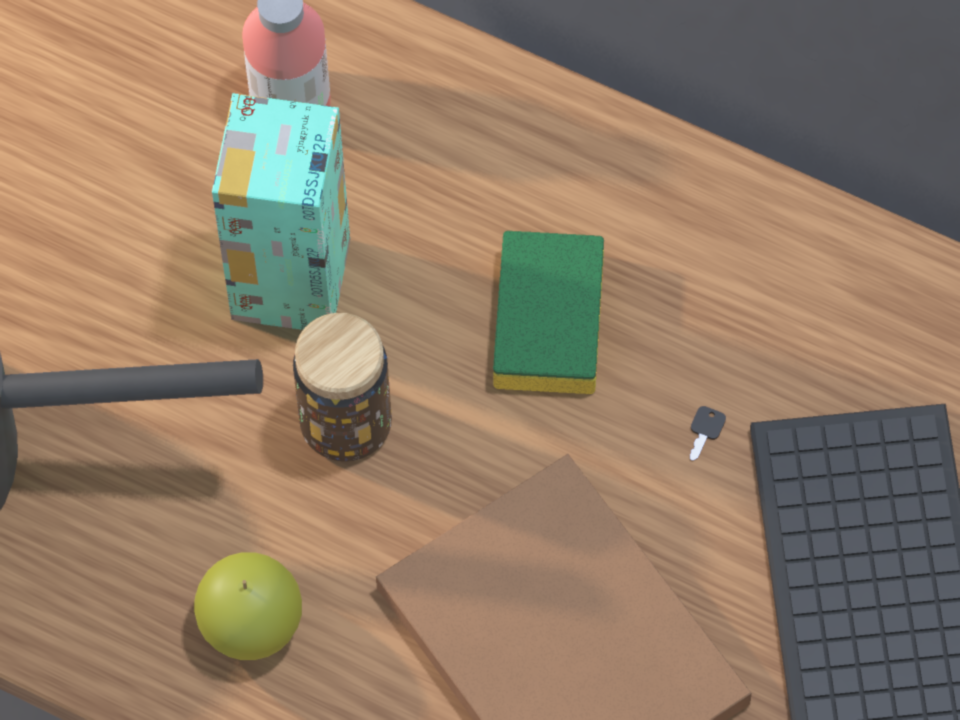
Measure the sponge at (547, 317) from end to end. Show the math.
Physical size ≈ 10.8 cm
Edges: (543, 390), (553, 233)
Size in pixels = √((553 - 543)² + (390 - 233)²) = 157 px
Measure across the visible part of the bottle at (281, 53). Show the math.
Physical size ≈ 5.3 cm
Edges: (245, 57), (325, 50)
Size in pixels = √((325 - 245)² + (57 - 50)²) = 80 px
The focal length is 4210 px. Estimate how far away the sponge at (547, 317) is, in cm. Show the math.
Depth = focal length · physical size / size in pixels = 4210 · 10.8 / 157 = 289.6 cm
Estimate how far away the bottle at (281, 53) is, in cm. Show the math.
Depth = focal length · physical size / size in pixels = 4210 · 5.3 / 80 = 278.9 cm
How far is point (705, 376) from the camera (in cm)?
280.2
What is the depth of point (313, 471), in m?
2.78
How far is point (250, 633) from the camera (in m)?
2.67
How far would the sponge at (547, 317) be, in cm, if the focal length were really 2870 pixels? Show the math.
Depth = focal length · physical size / size in pixels = 2870 · 10.8 / 157 = 197.4 cm
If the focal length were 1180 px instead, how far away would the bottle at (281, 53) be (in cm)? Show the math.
Depth = focal length · physical size / size in pixels = 1180 · 5.3 / 80 = 78.2 cm
